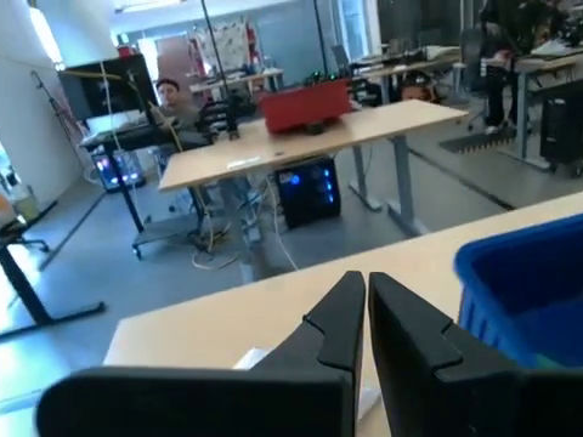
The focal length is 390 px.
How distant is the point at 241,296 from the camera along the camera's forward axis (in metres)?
1.149

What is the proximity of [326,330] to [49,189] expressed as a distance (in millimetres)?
5773

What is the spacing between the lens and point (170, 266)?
3121 millimetres

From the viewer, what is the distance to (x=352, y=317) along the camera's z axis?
75 millimetres

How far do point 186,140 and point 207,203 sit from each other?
0.602 metres

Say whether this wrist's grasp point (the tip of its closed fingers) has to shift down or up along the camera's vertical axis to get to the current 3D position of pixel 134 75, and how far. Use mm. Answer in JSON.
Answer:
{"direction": "up", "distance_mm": 990}

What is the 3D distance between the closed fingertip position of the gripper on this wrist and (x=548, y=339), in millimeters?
703

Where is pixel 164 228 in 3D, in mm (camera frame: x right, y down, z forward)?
(-1093, 91, 3528)

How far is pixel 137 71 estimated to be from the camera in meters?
2.783

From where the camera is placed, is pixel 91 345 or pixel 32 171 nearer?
pixel 91 345

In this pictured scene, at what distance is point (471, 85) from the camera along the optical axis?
13.198 ft

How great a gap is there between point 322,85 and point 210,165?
2.806ft

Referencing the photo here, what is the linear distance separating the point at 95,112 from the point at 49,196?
8.730ft

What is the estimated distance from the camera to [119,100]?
2812mm

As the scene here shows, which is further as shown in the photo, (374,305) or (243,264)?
(243,264)

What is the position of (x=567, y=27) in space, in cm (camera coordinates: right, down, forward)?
(228.5, -158.5, 304.8)

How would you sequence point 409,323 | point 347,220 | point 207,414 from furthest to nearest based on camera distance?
point 347,220 → point 409,323 → point 207,414

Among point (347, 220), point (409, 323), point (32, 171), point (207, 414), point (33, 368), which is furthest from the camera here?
point (32, 171)

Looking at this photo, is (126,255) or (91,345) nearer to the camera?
(91,345)

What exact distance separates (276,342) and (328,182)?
2408 millimetres

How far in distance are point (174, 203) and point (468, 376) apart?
414.9 centimetres

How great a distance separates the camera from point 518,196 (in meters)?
2.795

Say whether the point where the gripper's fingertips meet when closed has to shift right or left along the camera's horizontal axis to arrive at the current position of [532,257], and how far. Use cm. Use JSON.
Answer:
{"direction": "right", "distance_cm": 37.0}

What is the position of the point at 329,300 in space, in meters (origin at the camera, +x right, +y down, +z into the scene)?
(0.008, 0.018, 0.085)

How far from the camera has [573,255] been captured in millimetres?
612

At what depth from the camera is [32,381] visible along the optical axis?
7.434 feet

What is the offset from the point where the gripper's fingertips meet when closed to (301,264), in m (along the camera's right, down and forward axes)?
(0.059, 0.298, 2.641)
